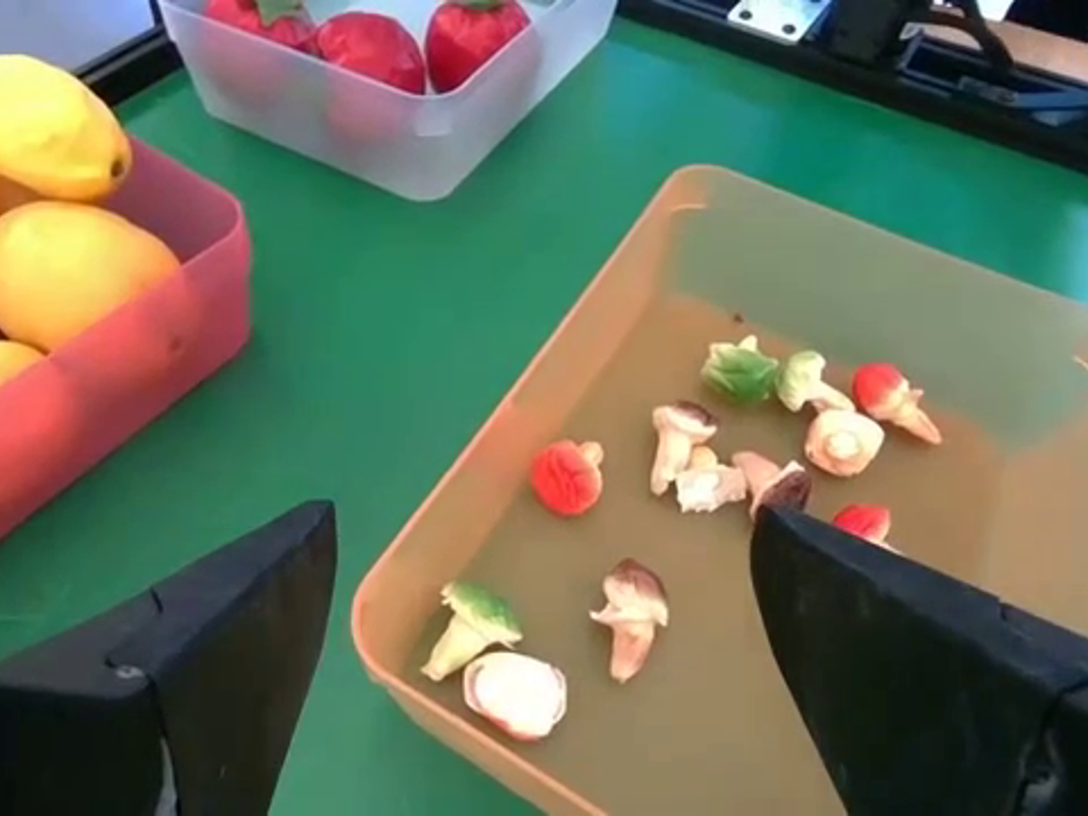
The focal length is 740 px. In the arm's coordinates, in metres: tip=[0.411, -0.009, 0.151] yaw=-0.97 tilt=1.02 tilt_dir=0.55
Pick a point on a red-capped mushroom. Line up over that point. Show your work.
Red-capped mushroom: at (567, 477)
Where the gripper would land: (469, 738)
Error right in the image ≈ 0.040 m
Error up in the image ≈ 0.099 m
Image right, in the arm's axes = (cos(yaw), sin(yaw)) = (cos(-0.97), sin(-0.97)) = (0.565, -0.825)
Image up, in the arm's axes = (-sin(yaw), cos(yaw)) = (0.825, 0.565)
Move = error right × image right + error up × image up = 0.040 × (0.565, -0.825) + 0.099 × (0.825, 0.565) = (0.104, 0.023) m
Target = tip + move = (0.411, -0.009) + (0.104, 0.023) = (0.515, 0.014) m
Distance to move = √(0.104² + 0.023²) = 0.107 m
Lined up before moving (within 0.02 m)? 0.107 ≥ 0.02, so no
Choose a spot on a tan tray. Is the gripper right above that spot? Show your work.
Tan tray: at (737, 261)
Where the gripper would land: (469, 738)
Error right in the image ≈ 0.124 m
Error up in the image ≈ 0.205 m
Image right, in the arm's axes = (cos(yaw), sin(yaw)) = (cos(-0.97), sin(-0.97)) = (0.565, -0.825)
Image up, in the arm's axes = (-sin(yaw), cos(yaw)) = (0.825, 0.565)
Move = error right × image right + error up × image up = 0.124 × (0.565, -0.825) + 0.205 × (0.825, 0.565) = (0.239, 0.014) m
Target = tip + move = (0.411, -0.009) + (0.239, 0.014) = (0.650, 0.005) m
Distance to move = √(0.239² + 0.014²) = 0.239 m
Lined up (within 0.02 m)? 0.239 ≥ 0.02, so no
